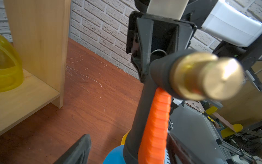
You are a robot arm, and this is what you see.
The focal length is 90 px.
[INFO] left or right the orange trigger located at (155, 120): right
